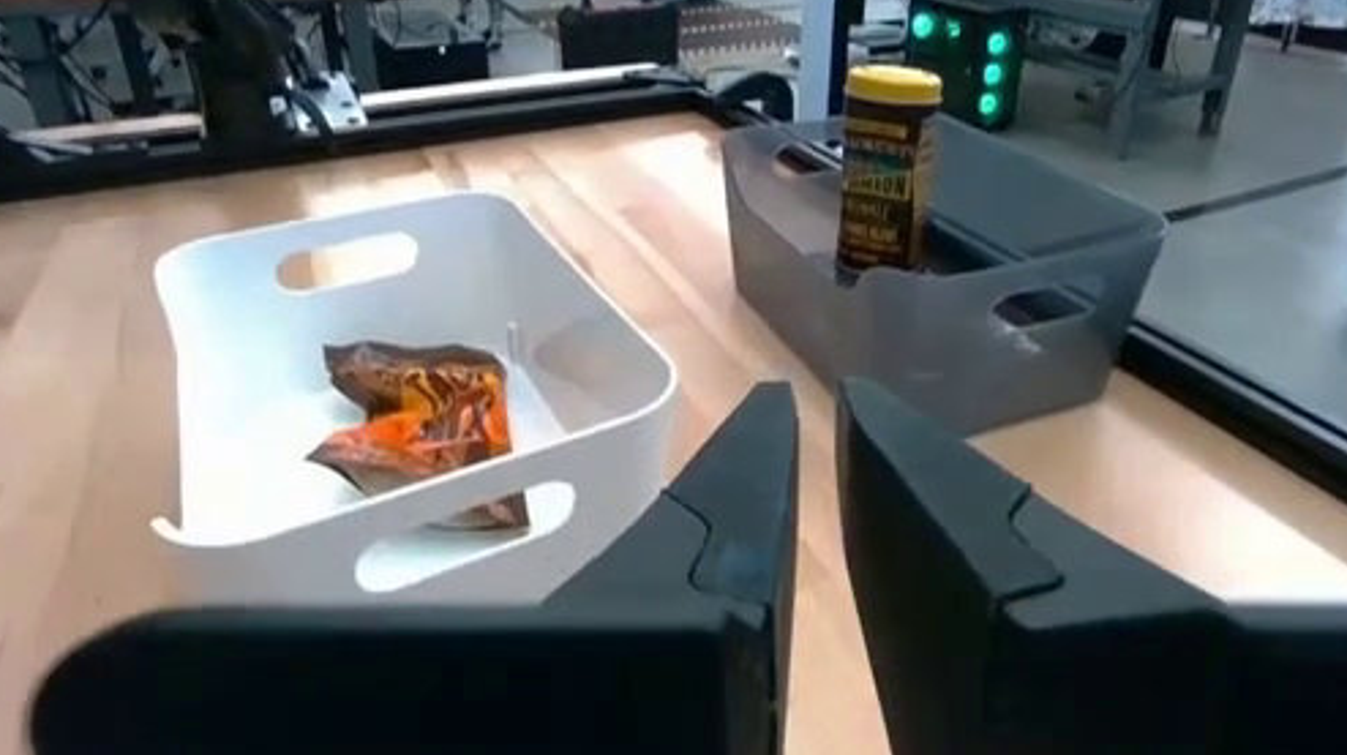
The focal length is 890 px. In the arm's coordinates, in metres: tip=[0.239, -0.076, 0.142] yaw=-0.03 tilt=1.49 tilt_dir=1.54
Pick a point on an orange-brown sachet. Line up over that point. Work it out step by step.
Orange-brown sachet: pixel (426, 388)
Going straight down, the gripper lands: below the image
Offset right in the image ~ -0.126 m
Offset up in the image ~ 0.208 m
Image right, in the arm's axes = (cos(yaw), sin(yaw)) = (cos(-0.03), sin(-0.03)) = (1.000, -0.030)
Image up, in the arm's axes = (-sin(yaw), cos(yaw)) = (0.030, 1.000)
Move = offset right * image right + offset up * image up = -0.126 * (1.000, -0.030) + 0.208 * (0.030, 1.000) = (-0.120, 0.212) m
Goal = tip + move = (0.239, -0.076) + (-0.120, 0.212) = (0.119, 0.136) m
Distance to move = sqrt((-0.120)**2 + 0.212**2) = 0.244 m
Already lined up (within 0.02 m)? 0.244 >= 0.02, so no
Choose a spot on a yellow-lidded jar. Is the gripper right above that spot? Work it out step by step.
Yellow-lidded jar: pixel (893, 102)
Going straight down, the gripper lands: below the image
Offset right in the image ~ 0.082 m
Offset up in the image ~ 0.374 m
Image right, in the arm's axes = (cos(yaw), sin(yaw)) = (cos(-0.03), sin(-0.03)) = (1.000, -0.030)
Image up, in the arm's axes = (-sin(yaw), cos(yaw)) = (0.030, 1.000)
Move = offset right * image right + offset up * image up = 0.082 * (1.000, -0.030) + 0.374 * (0.030, 1.000) = (0.093, 0.372) m
Goal = tip + move = (0.239, -0.076) + (0.093, 0.372) = (0.332, 0.296) m
Distance to move = sqrt(0.093**2 + 0.372**2) = 0.383 m
Lined up (within 0.02 m)? 0.383 >= 0.02, so no
